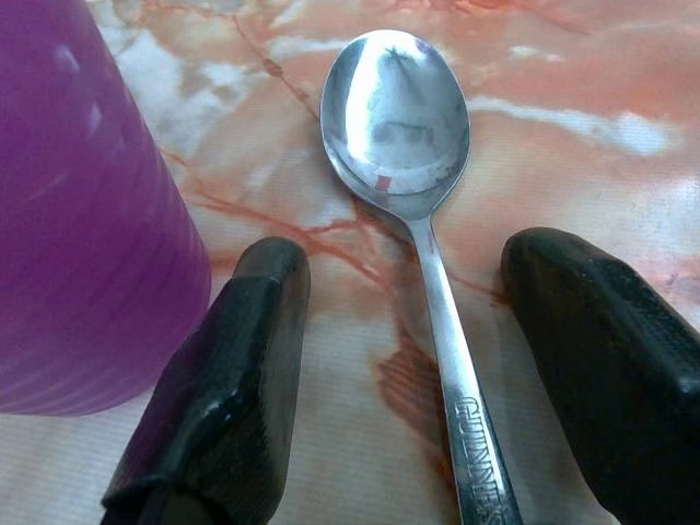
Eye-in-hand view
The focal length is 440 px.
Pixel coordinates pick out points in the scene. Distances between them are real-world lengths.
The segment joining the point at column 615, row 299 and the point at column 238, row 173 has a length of 0.096 meters.
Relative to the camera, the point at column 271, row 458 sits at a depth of 0.067 meters.
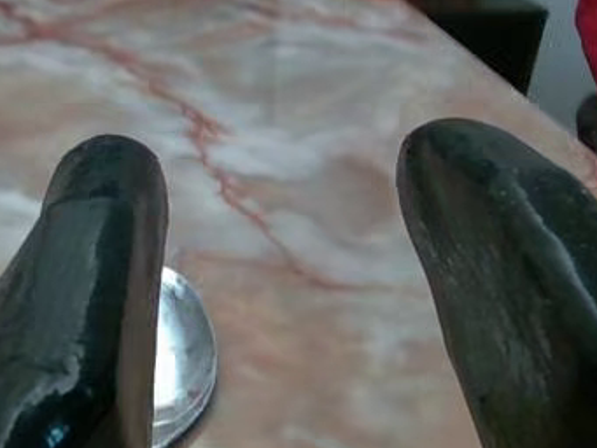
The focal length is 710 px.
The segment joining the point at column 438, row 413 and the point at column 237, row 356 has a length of 0.056 meters.
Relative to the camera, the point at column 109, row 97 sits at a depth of 0.363 meters.
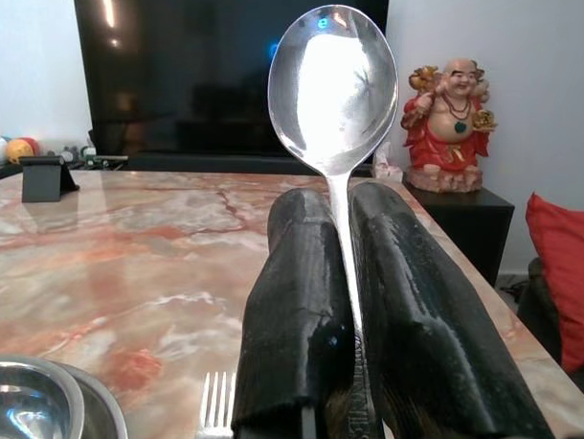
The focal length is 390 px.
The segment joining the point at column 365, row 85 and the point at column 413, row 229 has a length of 0.061 meters.
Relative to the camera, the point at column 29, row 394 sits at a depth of 0.205 meters.
